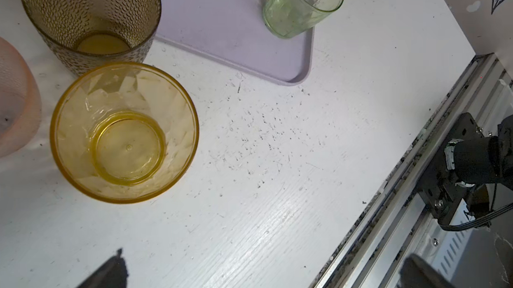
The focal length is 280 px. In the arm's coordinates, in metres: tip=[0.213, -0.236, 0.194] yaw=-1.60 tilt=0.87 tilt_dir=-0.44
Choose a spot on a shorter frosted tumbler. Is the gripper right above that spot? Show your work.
Shorter frosted tumbler: at (296, 10)
Going straight down, the gripper lands at: (172, 230)
Gap right in the image ≈ 0.097 m
Gap up in the image ≈ 0.203 m
Image right, in the arm's axes = (cos(yaw), sin(yaw)) = (cos(-1.60), sin(-1.60)) = (-0.029, -1.000)
Image up, in the arm's axes = (-sin(yaw), cos(yaw)) = (1.000, -0.029)
Move = gap right × image right + gap up × image up = 0.097 × (-0.029, -1.000) + 0.203 × (1.000, -0.029) = (0.200, -0.103) m
Goal = tip + move = (0.213, -0.236) + (0.200, -0.103) = (0.413, -0.339) m
Length of the move = √(0.200² + (-0.103)²) = 0.225 m
Lined up (within 0.02 m)? 0.225 ≥ 0.02, so no
